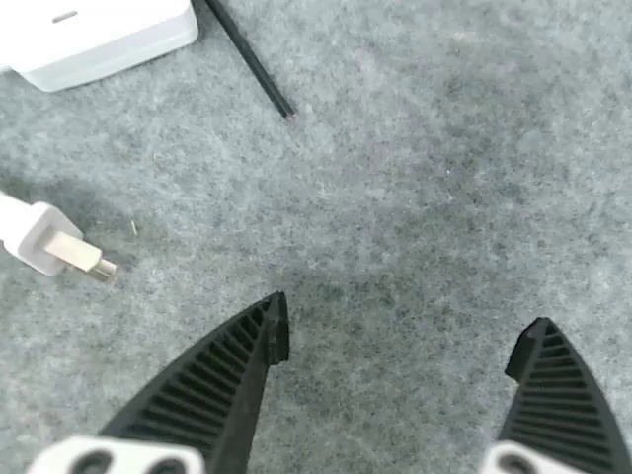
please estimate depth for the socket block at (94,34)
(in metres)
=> Estimated at 0.116 metres.
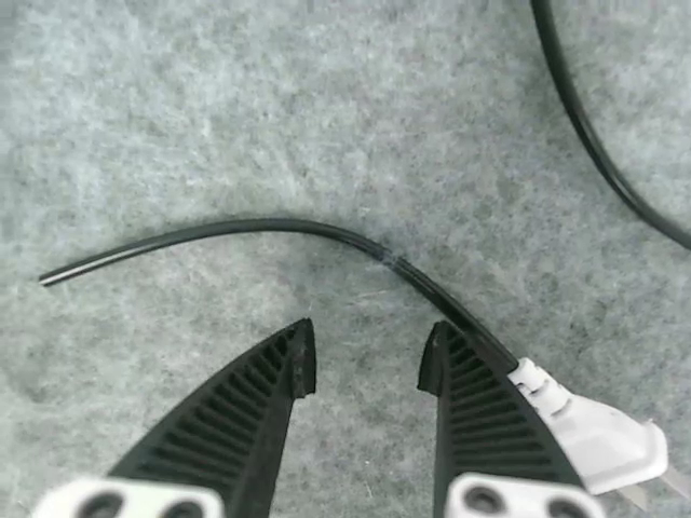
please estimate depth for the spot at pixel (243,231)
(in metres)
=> Estimated at 0.123 metres.
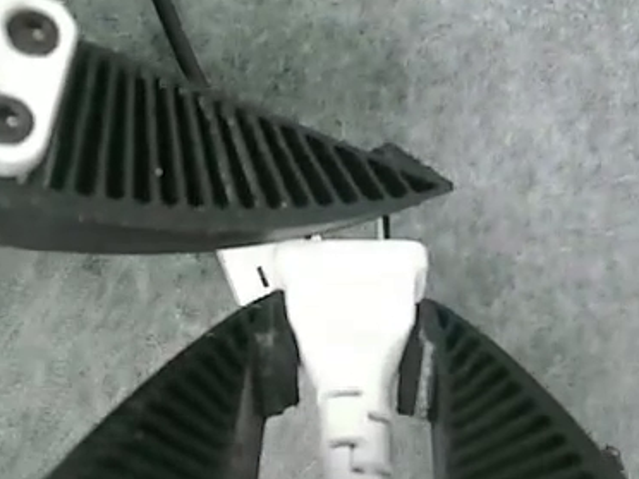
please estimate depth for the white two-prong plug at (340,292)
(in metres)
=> Estimated at 0.119 metres.
